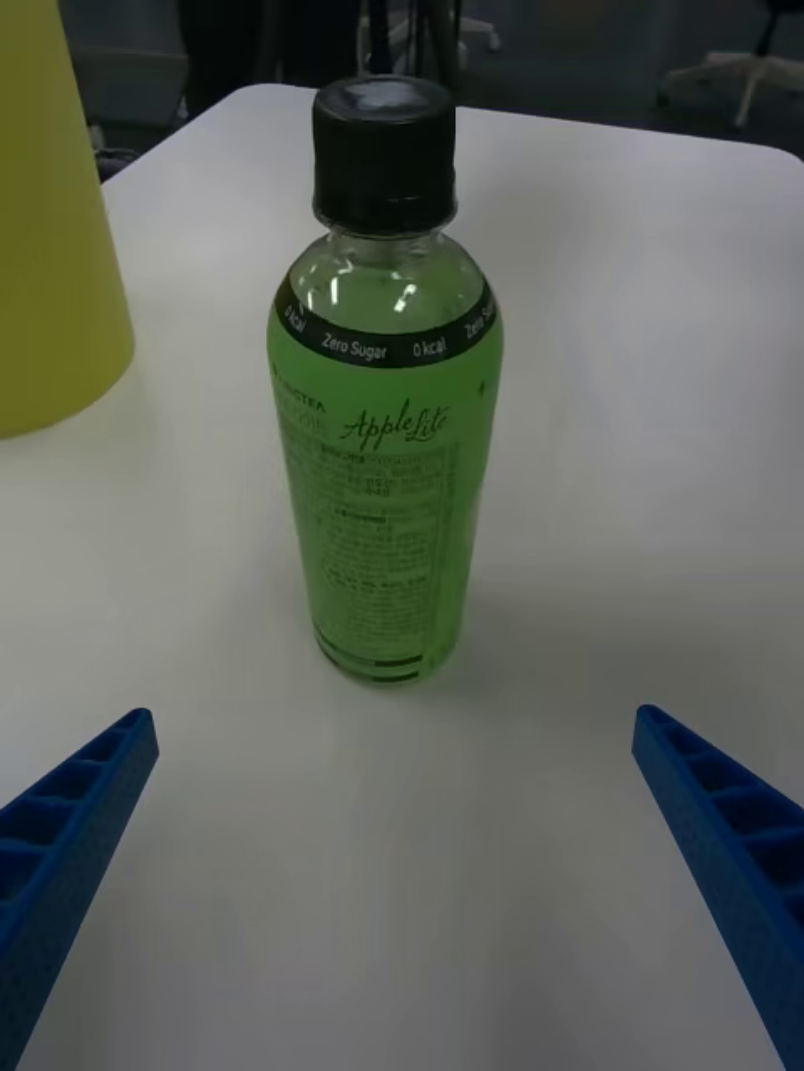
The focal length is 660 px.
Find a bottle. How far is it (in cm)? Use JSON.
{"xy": [384, 400], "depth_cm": 15.5}
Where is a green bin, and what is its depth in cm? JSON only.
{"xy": [52, 236], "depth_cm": 32.0}
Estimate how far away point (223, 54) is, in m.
1.786
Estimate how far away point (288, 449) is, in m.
0.185
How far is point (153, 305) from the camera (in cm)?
45.7
